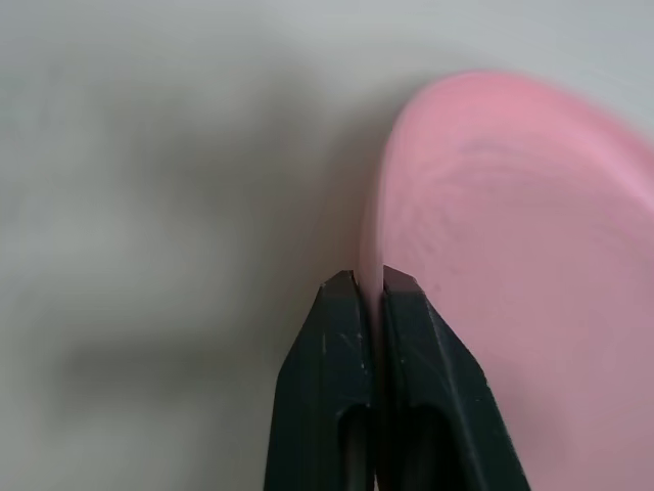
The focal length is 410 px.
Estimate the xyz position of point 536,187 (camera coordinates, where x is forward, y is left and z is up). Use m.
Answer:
(0.160, -0.082, 0.024)

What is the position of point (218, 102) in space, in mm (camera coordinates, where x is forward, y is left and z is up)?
(118, 32, 42)

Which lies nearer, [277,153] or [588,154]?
[277,153]

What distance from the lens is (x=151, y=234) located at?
0.332ft

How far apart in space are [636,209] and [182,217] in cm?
19.5

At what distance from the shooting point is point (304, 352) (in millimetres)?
66

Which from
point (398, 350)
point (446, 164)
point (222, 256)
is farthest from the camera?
point (446, 164)

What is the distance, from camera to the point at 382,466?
68 millimetres

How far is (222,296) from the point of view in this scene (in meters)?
0.10

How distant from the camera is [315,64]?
0.430 feet

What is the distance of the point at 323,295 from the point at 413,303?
1.7cm

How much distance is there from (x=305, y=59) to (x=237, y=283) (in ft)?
0.25

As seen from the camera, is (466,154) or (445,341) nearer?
(445,341)

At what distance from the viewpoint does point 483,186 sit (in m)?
0.14

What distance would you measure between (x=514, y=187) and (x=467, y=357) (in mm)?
107

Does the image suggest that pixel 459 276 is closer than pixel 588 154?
Yes

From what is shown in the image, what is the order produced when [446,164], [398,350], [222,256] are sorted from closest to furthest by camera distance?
1. [398,350]
2. [222,256]
3. [446,164]

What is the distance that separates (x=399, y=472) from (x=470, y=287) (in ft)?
0.24

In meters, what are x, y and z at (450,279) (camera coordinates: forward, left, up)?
(0.124, -0.037, -0.010)

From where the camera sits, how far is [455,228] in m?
0.13

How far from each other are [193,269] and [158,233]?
0.51 inches

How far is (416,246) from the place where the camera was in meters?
0.12

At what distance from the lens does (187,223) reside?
106 mm
